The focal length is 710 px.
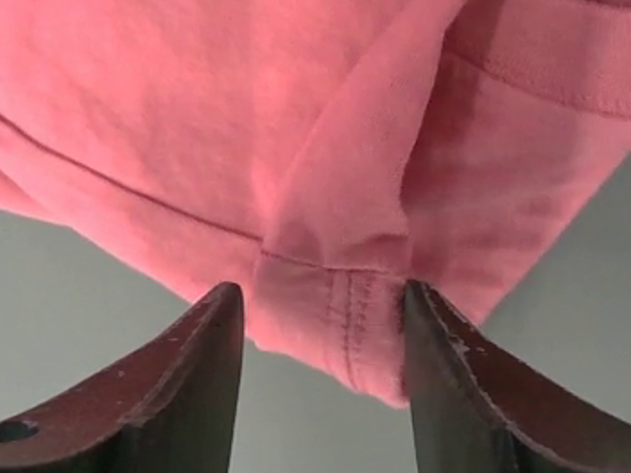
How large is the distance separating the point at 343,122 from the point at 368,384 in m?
0.06

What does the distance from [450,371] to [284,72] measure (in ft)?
0.30

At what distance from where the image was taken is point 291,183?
0.540 ft

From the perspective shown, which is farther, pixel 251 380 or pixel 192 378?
pixel 251 380

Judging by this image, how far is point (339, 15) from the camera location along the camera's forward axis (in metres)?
0.15

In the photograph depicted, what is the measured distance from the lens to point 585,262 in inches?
6.36

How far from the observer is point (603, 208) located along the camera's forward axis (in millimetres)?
154

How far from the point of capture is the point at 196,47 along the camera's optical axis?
165 millimetres

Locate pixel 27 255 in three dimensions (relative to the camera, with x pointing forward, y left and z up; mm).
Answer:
(218, 88, -6)

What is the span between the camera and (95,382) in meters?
0.09

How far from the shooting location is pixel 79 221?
0.631ft

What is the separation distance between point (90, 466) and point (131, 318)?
0.16 m

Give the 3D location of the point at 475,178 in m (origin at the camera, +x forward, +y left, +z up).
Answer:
(0.159, -0.037, 0.013)

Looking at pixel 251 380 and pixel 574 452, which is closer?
pixel 574 452

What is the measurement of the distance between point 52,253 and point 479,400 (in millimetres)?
163

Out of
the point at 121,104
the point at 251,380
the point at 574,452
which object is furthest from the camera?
the point at 251,380

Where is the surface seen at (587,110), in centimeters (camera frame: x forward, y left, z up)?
(14.1, -5.6, 2.6)

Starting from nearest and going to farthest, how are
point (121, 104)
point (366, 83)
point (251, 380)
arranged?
point (366, 83)
point (121, 104)
point (251, 380)

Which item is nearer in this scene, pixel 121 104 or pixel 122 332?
pixel 121 104

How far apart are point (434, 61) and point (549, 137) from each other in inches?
1.16

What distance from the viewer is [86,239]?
0.21 meters

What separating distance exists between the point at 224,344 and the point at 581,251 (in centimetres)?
8.9

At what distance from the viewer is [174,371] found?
0.10 metres
